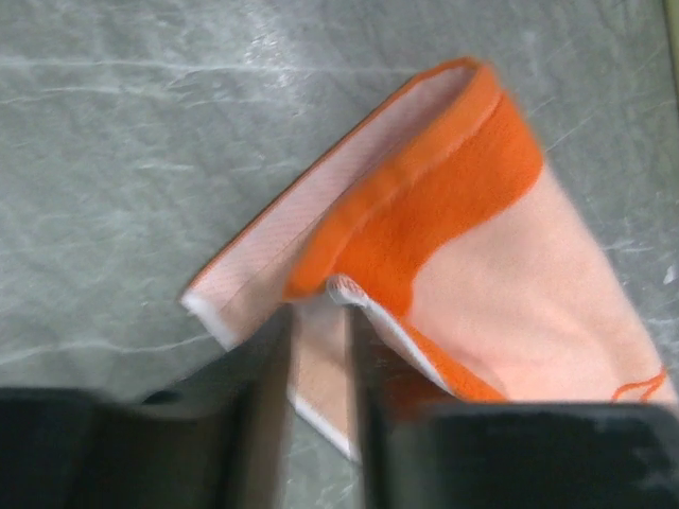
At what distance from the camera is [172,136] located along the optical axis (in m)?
0.168

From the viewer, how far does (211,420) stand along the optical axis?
5.9 cm

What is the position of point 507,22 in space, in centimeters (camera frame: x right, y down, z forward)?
(8.1, -11.2, 22.0)

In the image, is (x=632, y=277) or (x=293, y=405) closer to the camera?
(x=293, y=405)

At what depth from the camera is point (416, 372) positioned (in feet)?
0.297

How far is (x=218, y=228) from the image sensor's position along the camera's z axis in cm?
18.1

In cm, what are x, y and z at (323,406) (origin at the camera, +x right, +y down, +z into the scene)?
(-0.7, 7.0, 21.1)

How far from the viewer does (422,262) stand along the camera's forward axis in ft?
0.688

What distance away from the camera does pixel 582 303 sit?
0.252 meters

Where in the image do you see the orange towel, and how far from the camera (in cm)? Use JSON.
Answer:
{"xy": [486, 266], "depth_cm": 22.4}

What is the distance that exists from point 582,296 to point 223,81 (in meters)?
0.213

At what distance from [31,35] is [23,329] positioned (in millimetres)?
98

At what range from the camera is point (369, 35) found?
0.192 meters

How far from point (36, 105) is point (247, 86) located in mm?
71

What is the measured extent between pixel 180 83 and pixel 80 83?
0.107ft

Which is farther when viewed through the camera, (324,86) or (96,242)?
(324,86)

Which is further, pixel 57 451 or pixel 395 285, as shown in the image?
pixel 395 285

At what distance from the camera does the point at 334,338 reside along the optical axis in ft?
0.649
